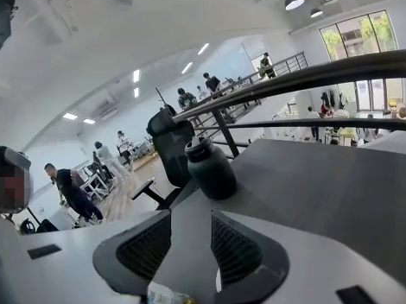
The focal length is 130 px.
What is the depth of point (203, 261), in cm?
26.0
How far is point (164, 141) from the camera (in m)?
1.059
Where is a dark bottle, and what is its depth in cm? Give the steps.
Location: (211, 165)
Endpoints: (192, 177), (226, 157)
Size in pixels = √((226 − 192)² + (177 − 157)²) = 39 px
Real size ≈ 12.0 cm
Depth = focal length × real size ÷ size in pixels = 130 × 12.0 ÷ 39 = 40.0 cm
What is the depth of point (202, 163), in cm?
37.7
